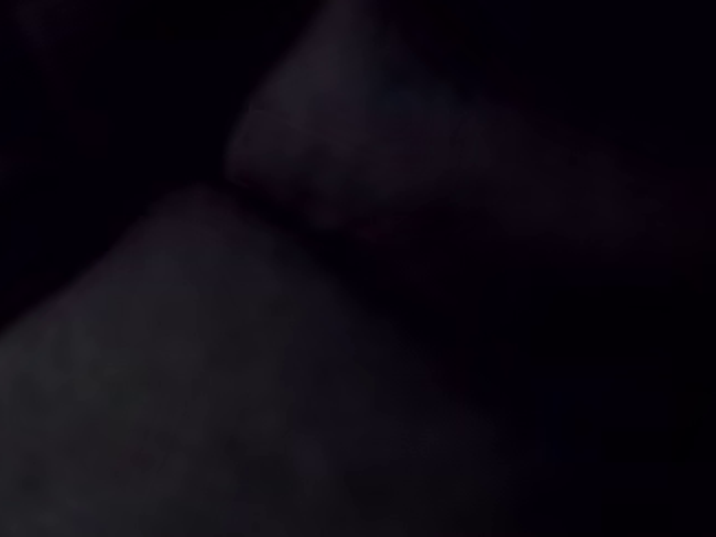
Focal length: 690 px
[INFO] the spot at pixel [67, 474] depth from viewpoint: 1.9 inches
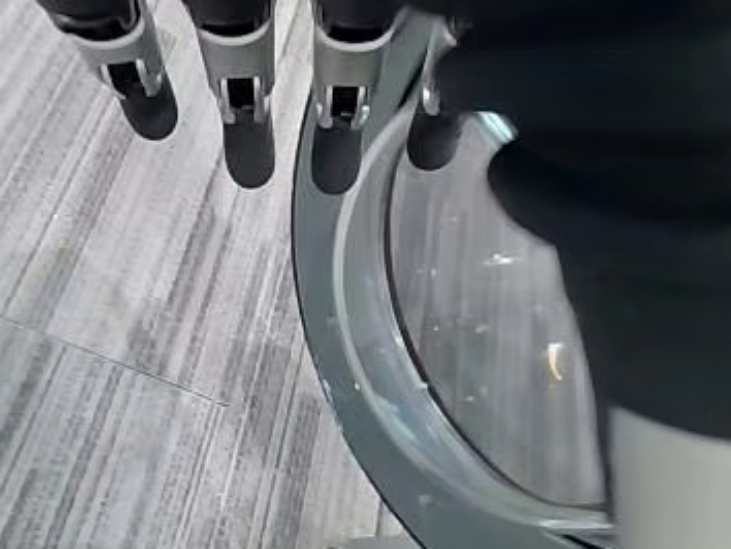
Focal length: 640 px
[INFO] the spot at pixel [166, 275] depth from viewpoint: 24.7 inches
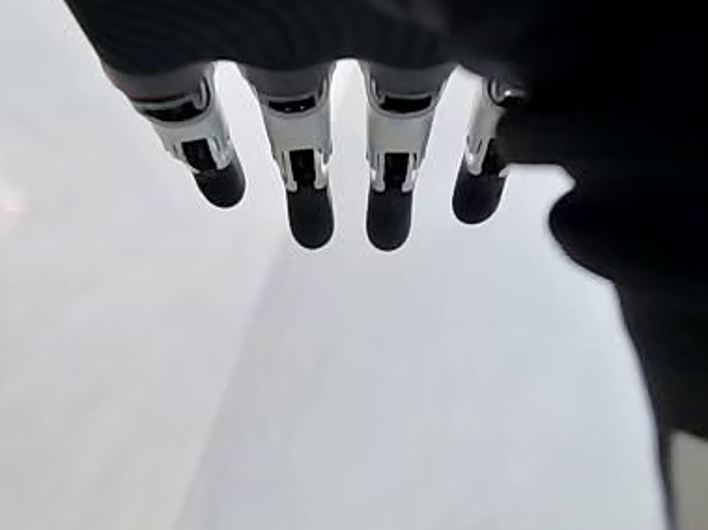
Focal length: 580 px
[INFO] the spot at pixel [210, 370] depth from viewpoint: 43.9 inches
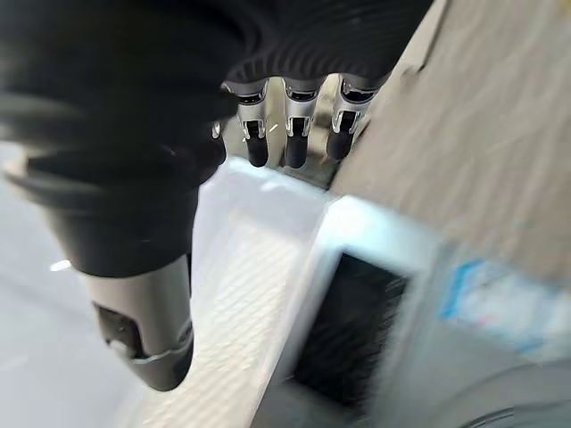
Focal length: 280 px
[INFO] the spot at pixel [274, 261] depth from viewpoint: 18.6 inches
